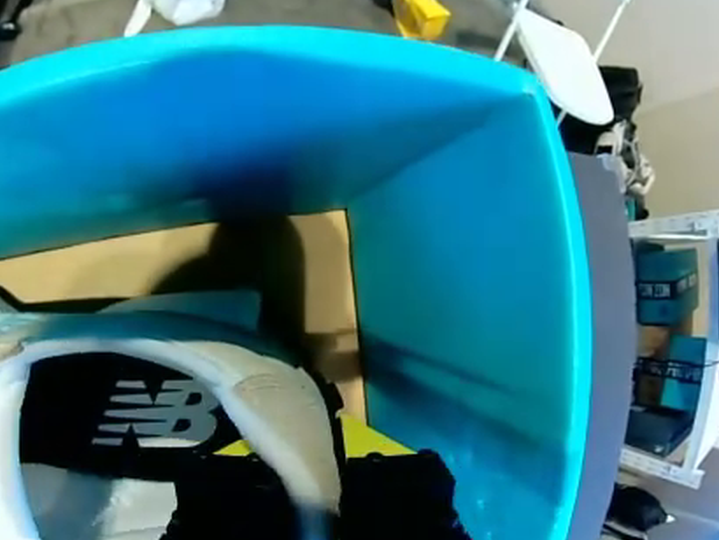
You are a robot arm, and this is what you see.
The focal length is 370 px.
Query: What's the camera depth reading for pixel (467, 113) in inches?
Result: 3.2 inches.
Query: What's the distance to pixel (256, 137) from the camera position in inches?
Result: 3.2 inches.
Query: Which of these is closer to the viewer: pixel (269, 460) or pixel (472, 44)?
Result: Pixel (269, 460).
